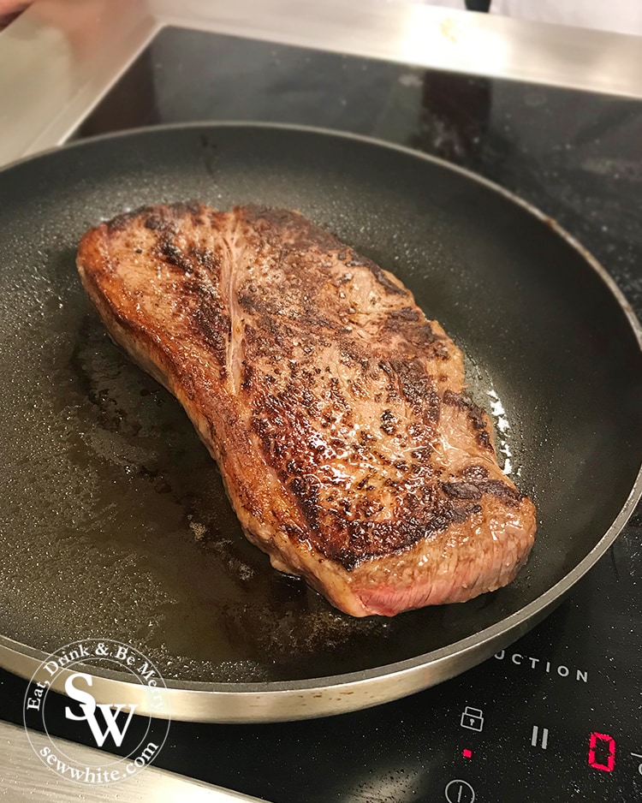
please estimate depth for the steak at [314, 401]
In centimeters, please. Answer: The distance between the lens and the steak at [314, 401] is 35.1 centimeters.
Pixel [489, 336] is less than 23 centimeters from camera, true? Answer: no
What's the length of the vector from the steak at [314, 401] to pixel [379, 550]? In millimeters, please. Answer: The actual distance between the steak at [314, 401] and pixel [379, 550] is close to 55 millimeters.
